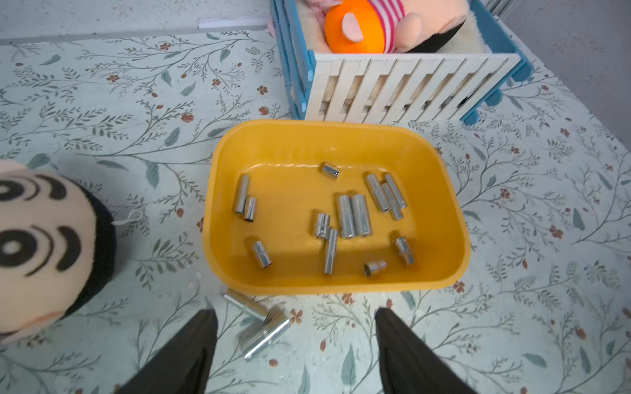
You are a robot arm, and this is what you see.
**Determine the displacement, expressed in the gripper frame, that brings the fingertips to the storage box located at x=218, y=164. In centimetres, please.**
left: 7.8 centimetres, up: 1.7 centimetres, forward: 14.0 centimetres

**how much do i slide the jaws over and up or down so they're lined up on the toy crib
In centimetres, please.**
right: 11.4 centimetres, up: 7.5 centimetres

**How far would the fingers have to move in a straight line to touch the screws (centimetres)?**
around 17.1 centimetres

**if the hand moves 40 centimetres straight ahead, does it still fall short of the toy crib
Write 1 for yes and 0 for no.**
0

